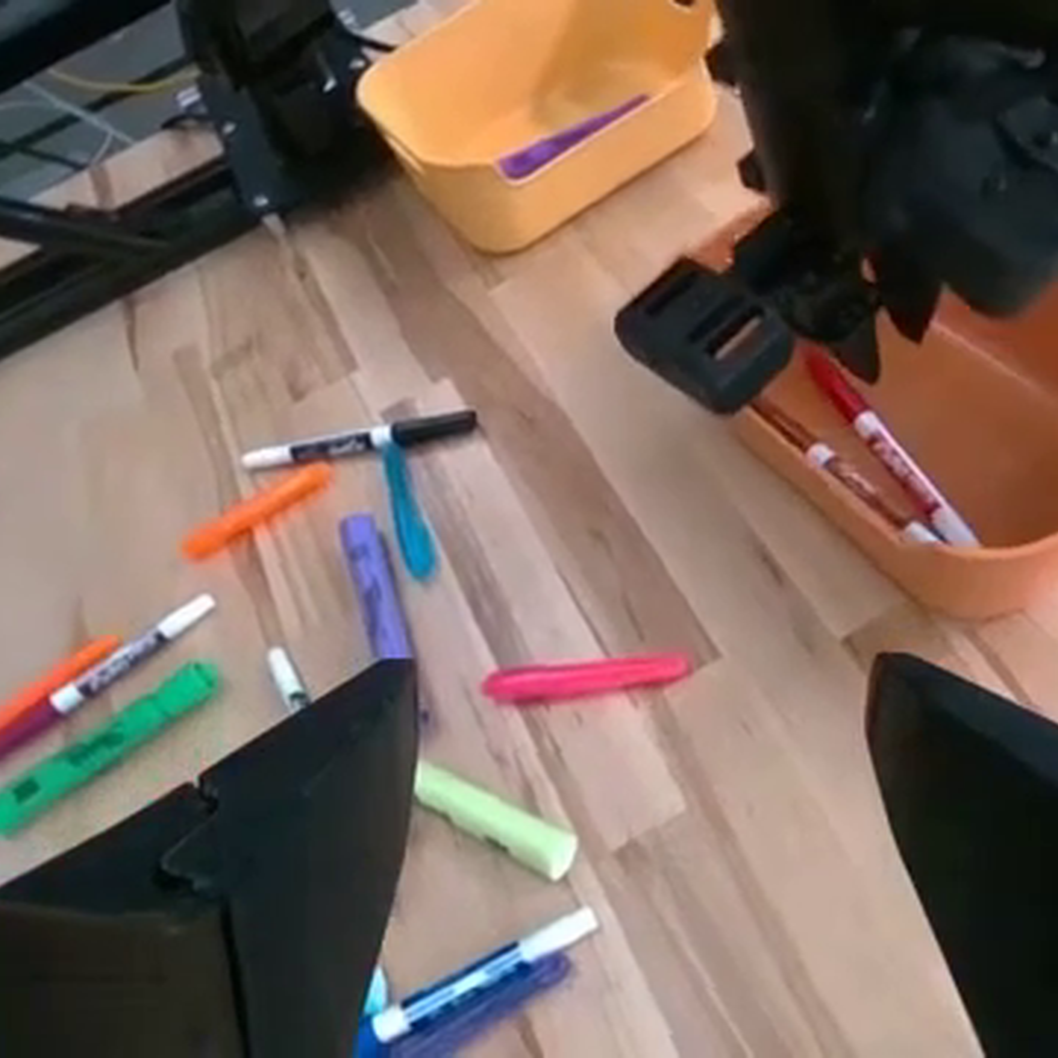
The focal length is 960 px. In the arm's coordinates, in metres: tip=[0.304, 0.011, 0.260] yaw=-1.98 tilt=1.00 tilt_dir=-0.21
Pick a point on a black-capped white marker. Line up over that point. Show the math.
Black-capped white marker: pixel (433, 427)
Spot straight below the gripper: (834, 1026)
Offset right in the picture ≈ -0.161 m
Offset up in the picture ≈ 0.289 m
Picture right, in the arm's axes = (cos(yaw), sin(yaw)) = (cos(-1.98), sin(-1.98)) = (-0.398, -0.917)
Picture up, in the arm's axes = (-sin(yaw), cos(yaw)) = (0.917, -0.398)
Move = offset right × picture right + offset up × picture up = -0.161 × (-0.398, -0.917) + 0.289 × (0.917, -0.398) = (0.329, 0.033) m
Target = tip + move = (0.304, 0.011) + (0.329, 0.033) = (0.633, 0.044) m
Length of the move = √(0.329² + 0.033²) = 0.331 m
Lined up before moving (within 0.02 m)? 0.331 ≥ 0.02, so no
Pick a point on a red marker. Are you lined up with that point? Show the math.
Red marker: pixel (903, 465)
Spot straight below the gripper: (834, 1026)
Offset right in the picture ≈ 0.065 m
Offset up in the picture ≈ 0.221 m
Picture right, in the arm's axes = (cos(yaw), sin(yaw)) = (cos(-1.98), sin(-1.98)) = (-0.398, -0.917)
Picture up, in the arm's axes = (-sin(yaw), cos(yaw)) = (0.917, -0.398)
Move = offset right × picture right + offset up × picture up = 0.065 × (-0.398, -0.917) + 0.221 × (0.917, -0.398) = (0.177, -0.148) m
Target = tip + move = (0.304, 0.011) + (0.177, -0.148) = (0.481, -0.137) m
Length of the move = √(0.177² + (-0.148)²) = 0.231 m
Lined up (within 0.02 m)? 0.231 ≥ 0.02, so no
